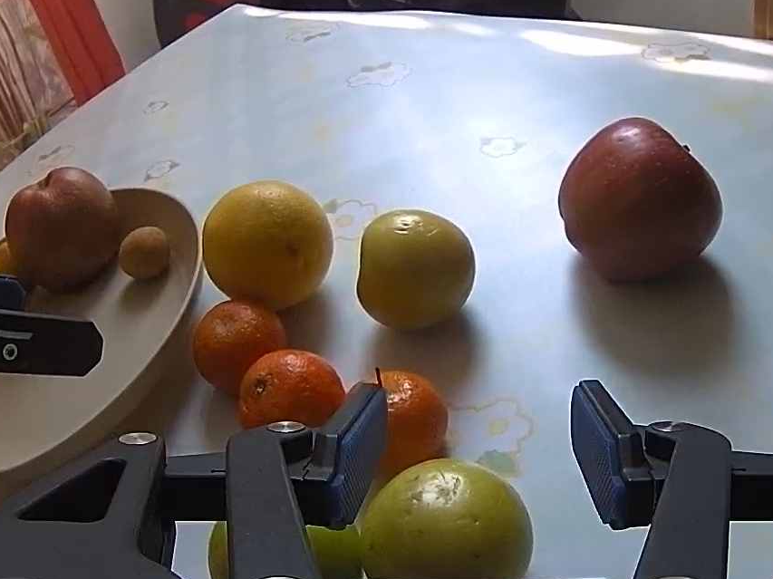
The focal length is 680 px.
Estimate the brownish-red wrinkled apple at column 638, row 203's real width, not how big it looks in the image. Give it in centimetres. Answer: 5.7 cm
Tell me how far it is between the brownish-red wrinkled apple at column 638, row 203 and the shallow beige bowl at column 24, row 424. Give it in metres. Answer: 0.286 m
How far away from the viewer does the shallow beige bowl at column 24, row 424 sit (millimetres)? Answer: 253 mm
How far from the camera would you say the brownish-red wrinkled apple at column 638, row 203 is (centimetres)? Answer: 23.8 cm
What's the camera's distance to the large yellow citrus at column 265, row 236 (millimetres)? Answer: 263 mm
